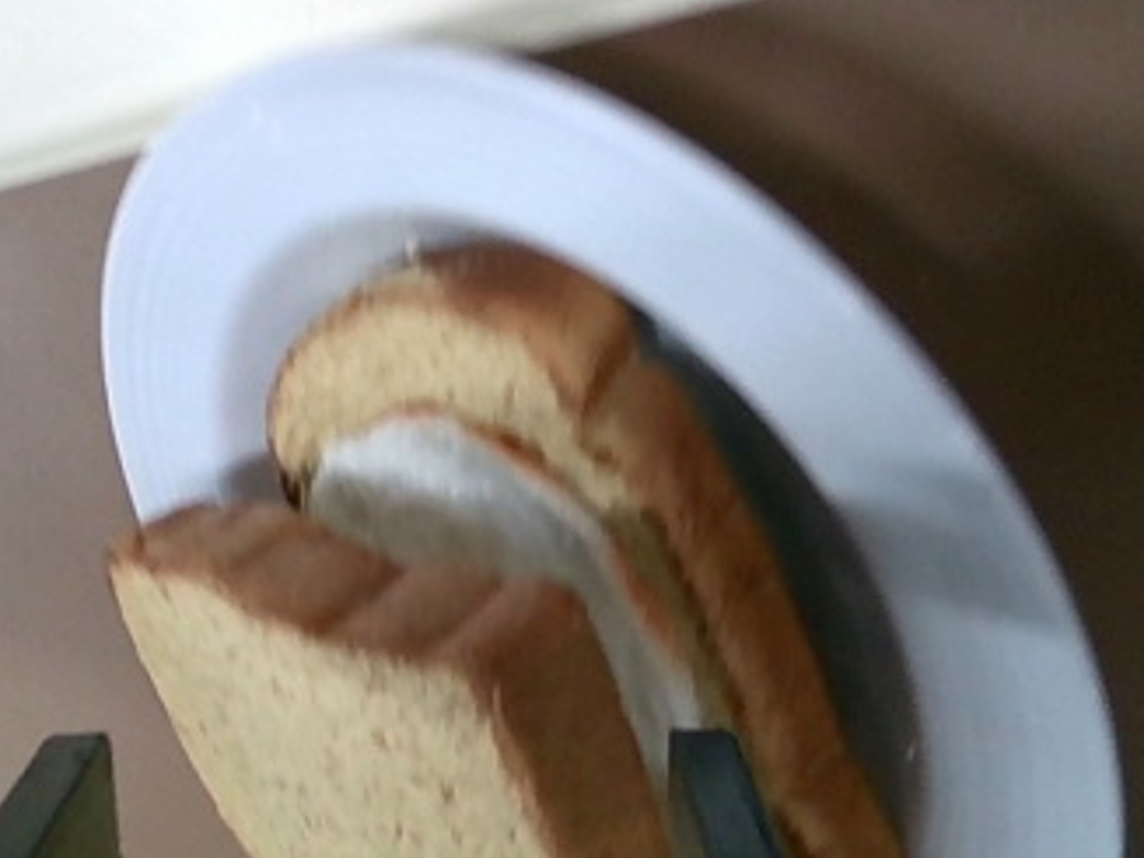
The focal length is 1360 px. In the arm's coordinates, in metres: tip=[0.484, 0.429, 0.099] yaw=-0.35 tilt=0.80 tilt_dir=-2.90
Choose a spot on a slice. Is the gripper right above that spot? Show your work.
Slice: pixel (407, 737)
Spot straight below the gripper: (505, 678)
Gap right in the image ~ -0.016 m
Gap up in the image ~ -0.018 m
Image right, in the arm's axes = (cos(yaw), sin(yaw)) = (cos(-0.35), sin(-0.35)) = (0.939, -0.343)
Image up, in the arm's axes = (-sin(yaw), cos(yaw)) = (0.343, 0.939)
Move = gap right * image right + gap up * image up = -0.016 * (0.939, -0.343) + (-0.018) * (0.343, 0.939) = (-0.021, -0.011) m
New position = tip + move = (0.484, 0.429) + (-0.021, -0.011) = (0.463, 0.418) m
Length of the move = sqrt((-0.021)**2 + (-0.011)**2) = 0.024 m
Lined up (within 0.02 m)? 0.024 >= 0.02, so no
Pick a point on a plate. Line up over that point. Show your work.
Plate: pixel (327, 162)
Spot straight below the gripper: (505, 678)
Gap right in the image ~ -0.076 m
Gap up in the image ~ 0.036 m
Image right, in the arm's axes = (cos(yaw), sin(yaw)) = (cos(-0.35), sin(-0.35)) = (0.939, -0.343)
Image up, in the arm's axes = (-sin(yaw), cos(yaw)) = (0.343, 0.939)
Move = gap right * image right + gap up * image up = -0.076 * (0.939, -0.343) + 0.036 * (0.343, 0.939) = (-0.059, 0.060) m
New position = tip + move = (0.484, 0.429) + (-0.059, 0.060) = (0.425, 0.489) m
Length of the move = sqrt((-0.059)**2 + 0.060**2) = 0.084 m
Lined up before moving (within 0.02 m)? 0.084 >= 0.02, so no
